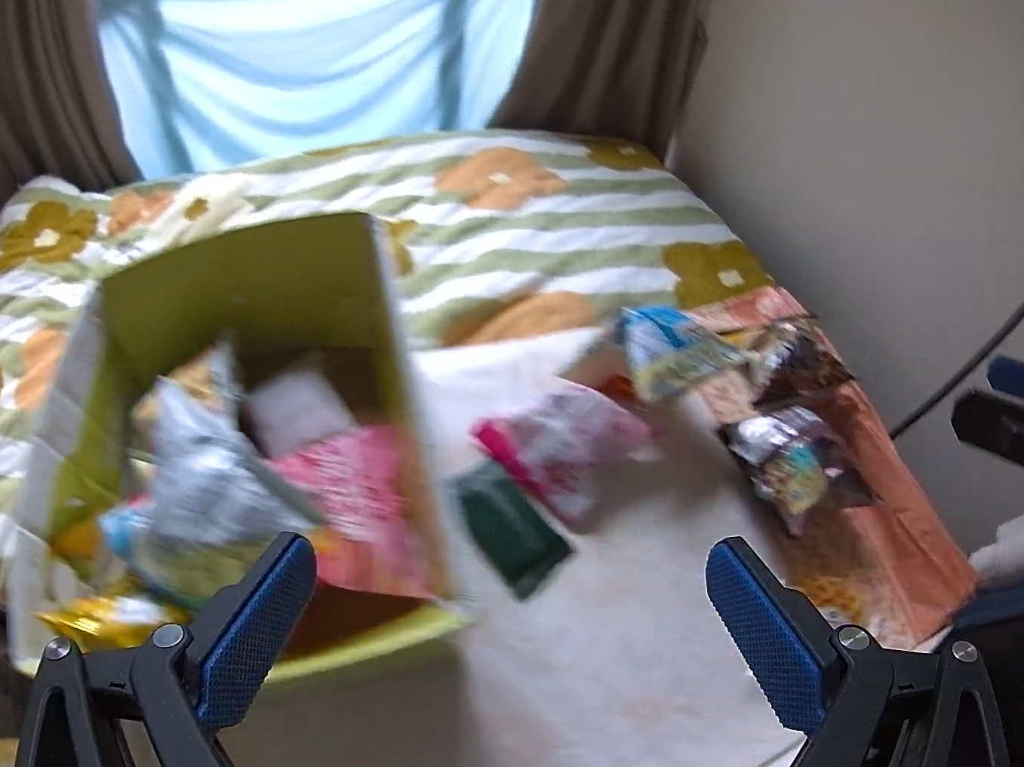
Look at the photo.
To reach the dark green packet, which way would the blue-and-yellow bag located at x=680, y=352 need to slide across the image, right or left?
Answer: left
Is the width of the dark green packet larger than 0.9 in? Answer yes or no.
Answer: yes
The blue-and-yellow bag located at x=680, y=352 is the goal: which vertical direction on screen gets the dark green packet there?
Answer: up
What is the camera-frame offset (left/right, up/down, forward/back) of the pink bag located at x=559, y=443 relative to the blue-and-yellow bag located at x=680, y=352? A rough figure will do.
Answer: left by 4 in; down by 3 in; back by 0 in
